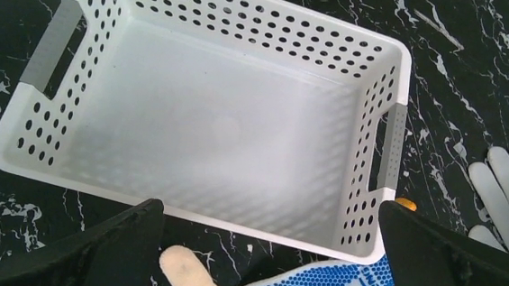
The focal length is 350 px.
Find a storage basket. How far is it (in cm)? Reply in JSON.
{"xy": [261, 27], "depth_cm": 34.6}
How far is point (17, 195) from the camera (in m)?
0.31
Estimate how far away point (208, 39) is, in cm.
37.6
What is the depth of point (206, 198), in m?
0.34
